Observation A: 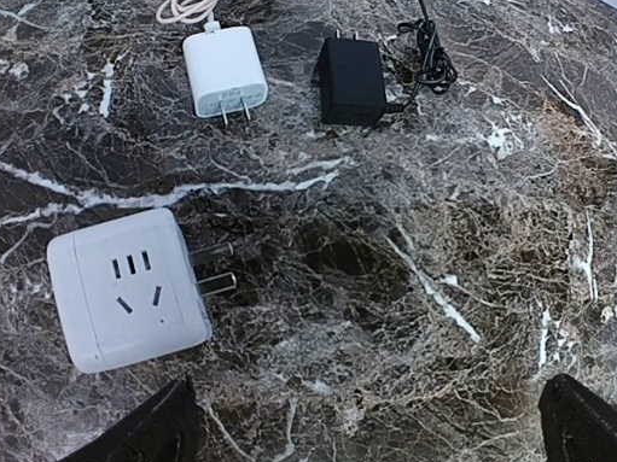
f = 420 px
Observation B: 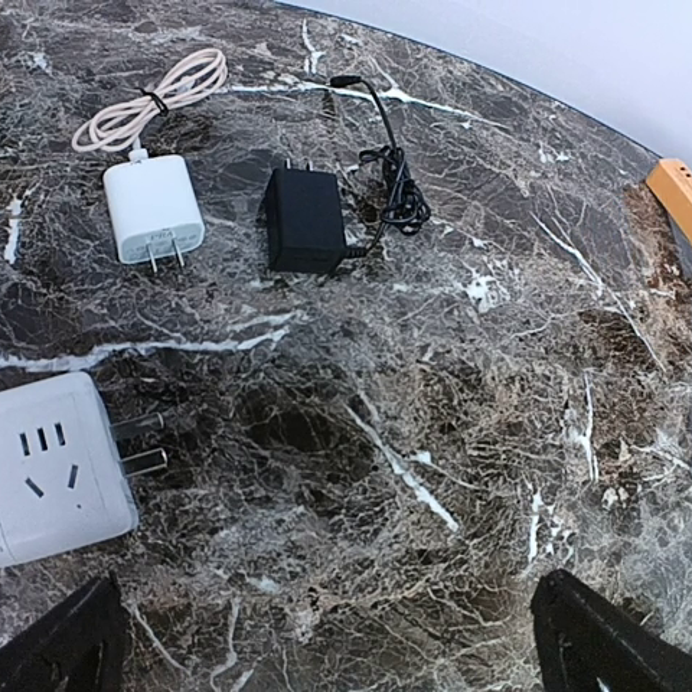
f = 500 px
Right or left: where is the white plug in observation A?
Left

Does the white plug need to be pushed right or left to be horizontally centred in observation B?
Right

